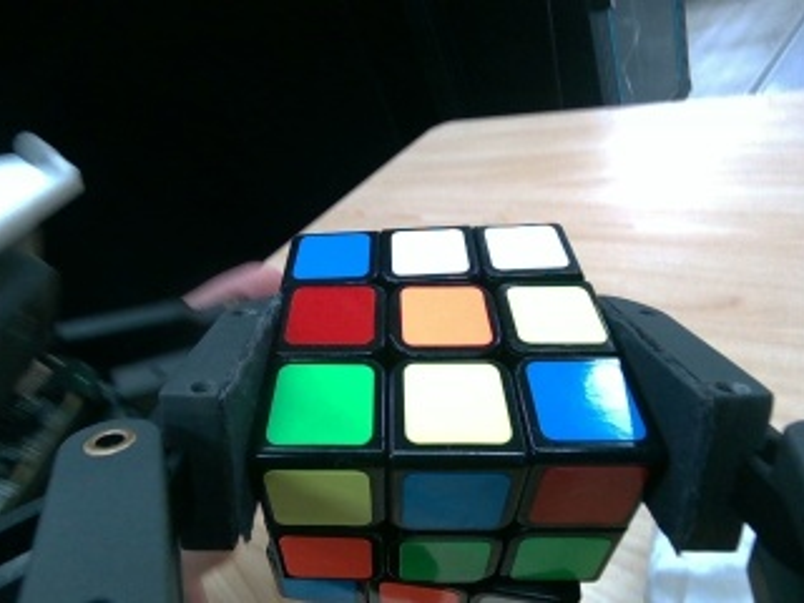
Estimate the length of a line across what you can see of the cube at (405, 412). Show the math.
Physical span ≈ 5.6 cm
Edges: (260, 412), (644, 412)
Span in the image = 644 − 260 = 384 px
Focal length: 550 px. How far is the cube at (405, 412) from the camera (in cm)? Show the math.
Depth = focal length × physical span ÷ span in the image = 550 × 5.6 ÷ 384 = 8.0 cm
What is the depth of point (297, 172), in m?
1.161
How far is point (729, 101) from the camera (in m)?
0.428
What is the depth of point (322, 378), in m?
0.085
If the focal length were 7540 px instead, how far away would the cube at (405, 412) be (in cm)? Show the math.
Depth = focal length × physical span ÷ span in the image = 7540 × 5.6 ÷ 384 = 110.0 cm
